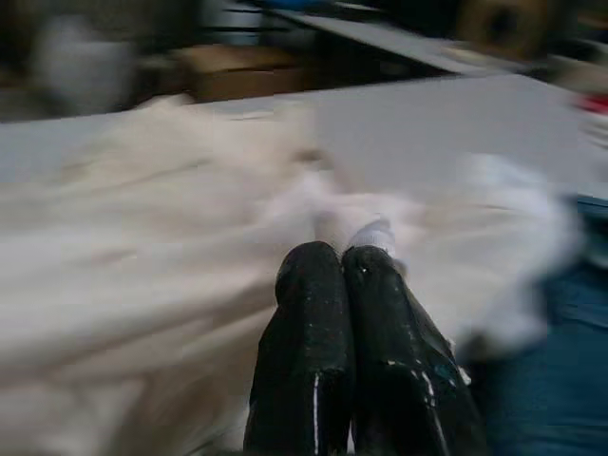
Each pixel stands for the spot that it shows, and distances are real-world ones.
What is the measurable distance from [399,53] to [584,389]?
944 mm

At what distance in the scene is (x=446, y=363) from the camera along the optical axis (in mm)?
61

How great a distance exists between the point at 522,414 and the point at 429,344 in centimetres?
14.2

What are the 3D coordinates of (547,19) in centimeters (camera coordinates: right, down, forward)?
(61.9, -54.1, 97.1)

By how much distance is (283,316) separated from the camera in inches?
2.65

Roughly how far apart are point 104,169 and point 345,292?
10.59 inches

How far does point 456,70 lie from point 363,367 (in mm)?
973

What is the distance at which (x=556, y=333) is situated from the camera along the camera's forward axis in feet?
0.624

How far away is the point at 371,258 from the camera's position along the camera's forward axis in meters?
0.082

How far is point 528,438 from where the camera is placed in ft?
0.527

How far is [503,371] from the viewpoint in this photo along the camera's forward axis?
0.181 m

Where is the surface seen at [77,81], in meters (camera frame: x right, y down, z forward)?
(-0.568, -0.374, 0.952)

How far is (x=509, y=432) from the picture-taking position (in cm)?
16.3

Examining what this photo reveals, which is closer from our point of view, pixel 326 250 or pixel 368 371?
pixel 368 371

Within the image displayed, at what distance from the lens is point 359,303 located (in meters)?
0.071

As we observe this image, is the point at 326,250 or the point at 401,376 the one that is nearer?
the point at 401,376

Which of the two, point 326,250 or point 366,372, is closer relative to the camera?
point 366,372

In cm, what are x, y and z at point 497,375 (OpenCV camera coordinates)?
(9.1, 6.8, 18.1)

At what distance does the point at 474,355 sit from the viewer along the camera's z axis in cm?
18.5
